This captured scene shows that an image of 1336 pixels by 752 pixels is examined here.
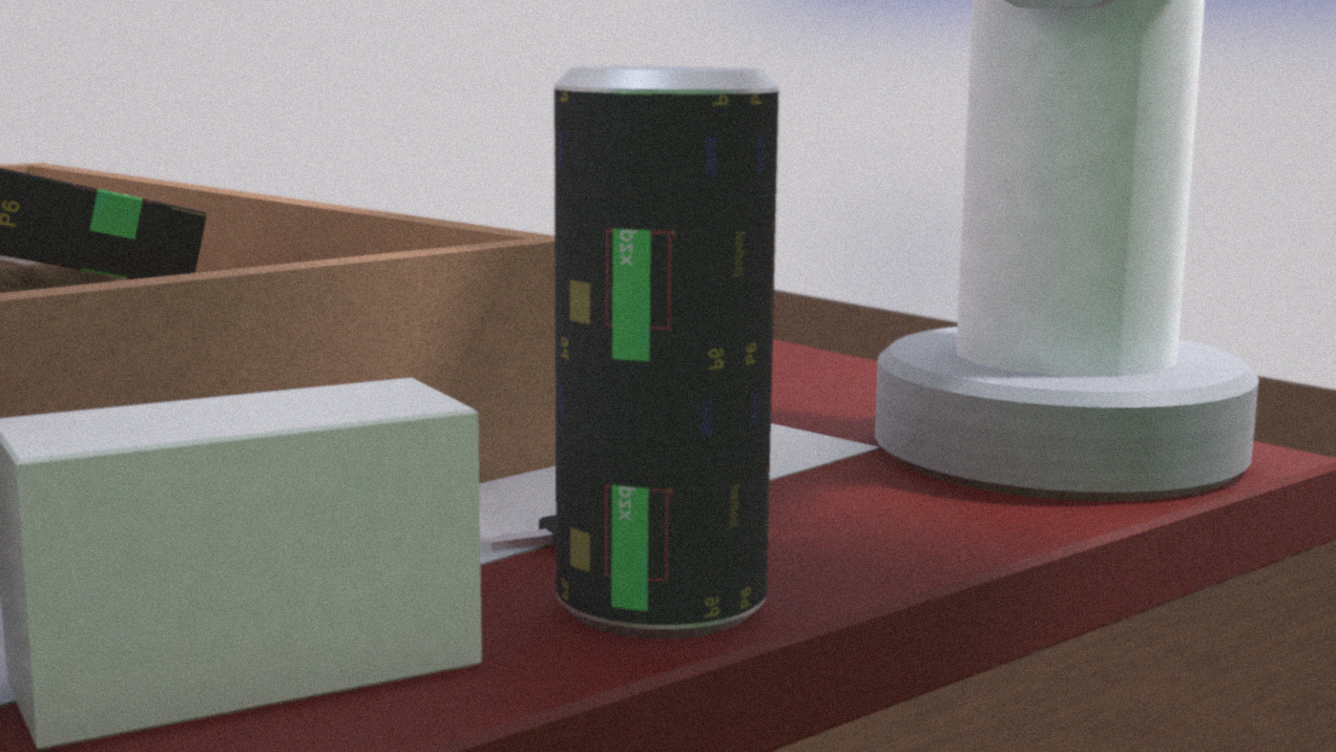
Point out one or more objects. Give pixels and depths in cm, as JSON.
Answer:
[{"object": "block", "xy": [235, 553], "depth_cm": 33.8}]

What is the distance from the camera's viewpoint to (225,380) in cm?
45.2

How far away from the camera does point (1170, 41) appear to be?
20.14 inches

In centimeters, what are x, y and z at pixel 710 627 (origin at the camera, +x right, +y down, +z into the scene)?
(1.0, 6.0, 39.1)

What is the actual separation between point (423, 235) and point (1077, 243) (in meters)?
0.22

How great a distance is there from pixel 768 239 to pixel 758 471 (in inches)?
2.20

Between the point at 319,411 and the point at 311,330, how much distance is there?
11.8 centimetres

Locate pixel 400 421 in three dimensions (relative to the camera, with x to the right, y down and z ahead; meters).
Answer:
(-0.058, 0.010, 0.351)

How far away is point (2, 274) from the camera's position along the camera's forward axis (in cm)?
59.2

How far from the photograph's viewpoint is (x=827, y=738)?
2.40 m

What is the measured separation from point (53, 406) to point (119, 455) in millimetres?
107

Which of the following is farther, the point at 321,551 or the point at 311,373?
the point at 311,373

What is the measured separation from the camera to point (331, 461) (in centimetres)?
34.5

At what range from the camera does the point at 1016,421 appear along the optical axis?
1.672 ft

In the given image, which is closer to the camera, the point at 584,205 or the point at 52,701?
the point at 52,701

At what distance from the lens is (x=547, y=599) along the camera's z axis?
1.372ft

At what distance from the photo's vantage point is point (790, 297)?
6422mm

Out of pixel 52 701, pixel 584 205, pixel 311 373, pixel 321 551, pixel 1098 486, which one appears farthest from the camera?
pixel 1098 486
